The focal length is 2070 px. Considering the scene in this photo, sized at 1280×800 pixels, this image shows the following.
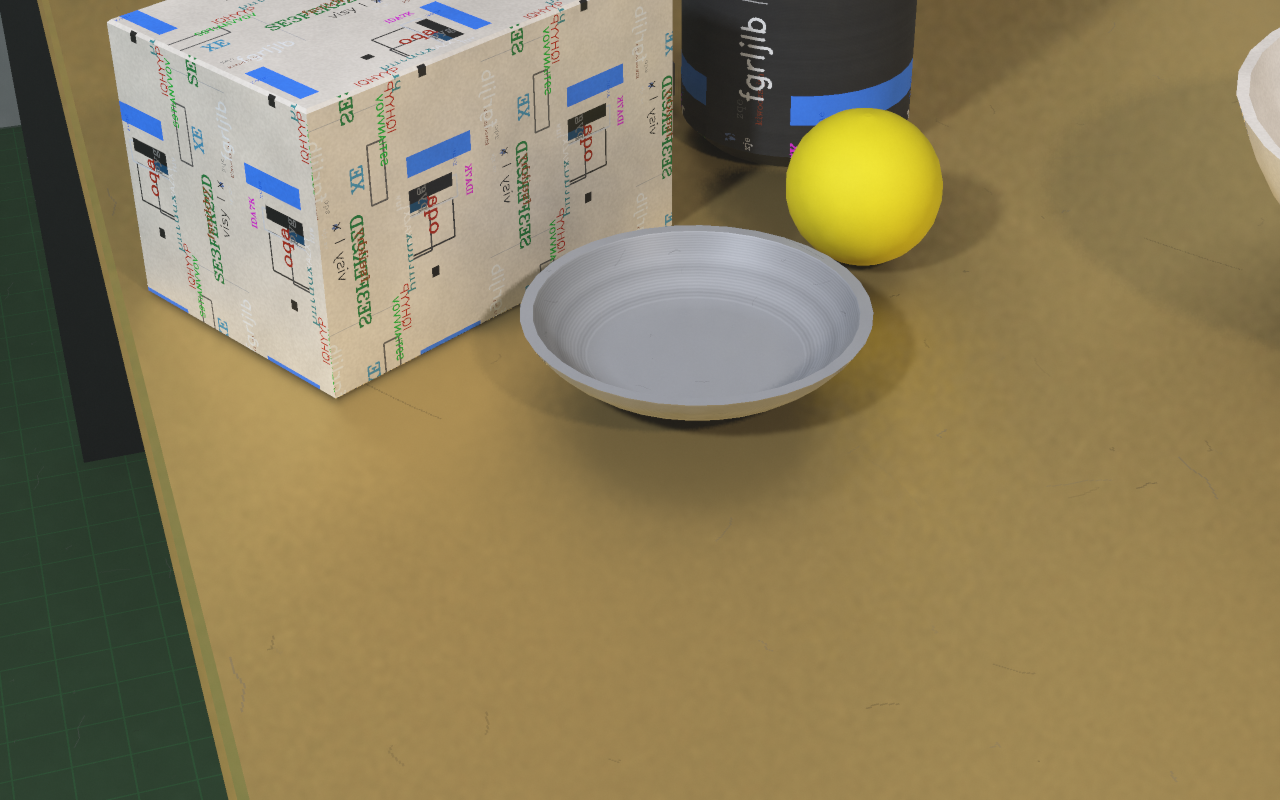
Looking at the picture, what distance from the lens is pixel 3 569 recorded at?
5.575 feet

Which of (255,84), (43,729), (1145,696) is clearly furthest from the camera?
(43,729)

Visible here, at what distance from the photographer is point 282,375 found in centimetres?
49.2

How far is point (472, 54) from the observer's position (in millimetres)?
472

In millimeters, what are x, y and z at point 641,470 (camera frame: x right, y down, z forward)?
(0, 16, 458)

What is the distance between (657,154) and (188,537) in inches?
6.59

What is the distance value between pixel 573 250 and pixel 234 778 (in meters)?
0.18

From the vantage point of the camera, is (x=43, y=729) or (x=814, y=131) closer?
(x=814, y=131)

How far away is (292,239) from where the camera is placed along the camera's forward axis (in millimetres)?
467

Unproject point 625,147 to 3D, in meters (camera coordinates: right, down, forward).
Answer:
(-0.004, -0.064, 0.525)

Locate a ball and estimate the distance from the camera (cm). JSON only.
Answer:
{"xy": [864, 186], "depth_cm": 50.8}

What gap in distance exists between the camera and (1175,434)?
46.9 cm

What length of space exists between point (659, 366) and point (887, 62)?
13.3cm

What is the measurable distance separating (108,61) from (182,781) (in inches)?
37.00

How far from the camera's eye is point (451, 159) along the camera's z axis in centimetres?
48.0

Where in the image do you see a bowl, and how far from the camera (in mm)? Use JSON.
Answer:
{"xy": [696, 320], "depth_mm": 504}

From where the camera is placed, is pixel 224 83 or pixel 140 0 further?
pixel 140 0

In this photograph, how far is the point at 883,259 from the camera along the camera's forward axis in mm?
523

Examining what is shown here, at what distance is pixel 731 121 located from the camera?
0.57 meters
